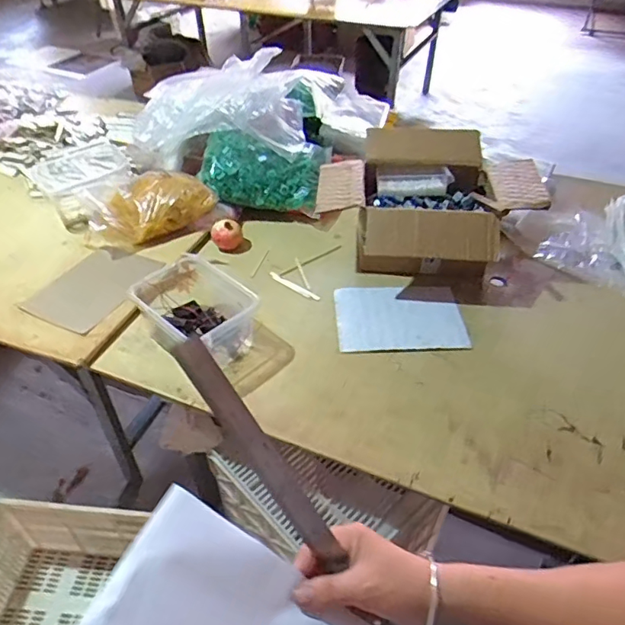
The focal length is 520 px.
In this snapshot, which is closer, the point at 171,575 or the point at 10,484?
the point at 171,575

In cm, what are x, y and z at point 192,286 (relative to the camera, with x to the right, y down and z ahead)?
(-27.8, -5.9, 120.9)

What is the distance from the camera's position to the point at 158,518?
0.418 meters

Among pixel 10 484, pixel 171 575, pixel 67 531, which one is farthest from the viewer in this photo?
pixel 10 484

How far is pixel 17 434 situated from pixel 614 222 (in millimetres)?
2106

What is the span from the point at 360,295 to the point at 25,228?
972 mm

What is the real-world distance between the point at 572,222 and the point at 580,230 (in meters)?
0.067

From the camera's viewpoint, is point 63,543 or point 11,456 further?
point 11,456

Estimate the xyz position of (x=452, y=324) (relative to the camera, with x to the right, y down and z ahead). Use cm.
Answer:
(31.4, 2.7, 117.3)

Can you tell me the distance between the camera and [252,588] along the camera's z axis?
426mm

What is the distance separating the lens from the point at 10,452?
1863 mm

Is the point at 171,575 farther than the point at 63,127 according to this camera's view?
No

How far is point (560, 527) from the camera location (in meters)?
0.832

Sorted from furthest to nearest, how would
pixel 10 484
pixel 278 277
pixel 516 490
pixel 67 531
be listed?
pixel 10 484, pixel 67 531, pixel 278 277, pixel 516 490

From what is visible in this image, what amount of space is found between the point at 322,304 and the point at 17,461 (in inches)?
52.54

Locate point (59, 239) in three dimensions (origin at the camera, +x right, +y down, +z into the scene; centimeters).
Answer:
(-70.0, -20.2, 144.6)

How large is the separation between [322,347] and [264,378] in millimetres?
146

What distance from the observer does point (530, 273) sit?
133.0 centimetres

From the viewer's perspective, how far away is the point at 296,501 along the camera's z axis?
1.453 feet

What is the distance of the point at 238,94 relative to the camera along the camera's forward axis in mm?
1587

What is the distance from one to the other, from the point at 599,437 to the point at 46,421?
1.842 m

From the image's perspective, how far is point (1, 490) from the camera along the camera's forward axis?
5.792 feet

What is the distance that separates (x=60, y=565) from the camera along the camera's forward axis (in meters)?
1.540
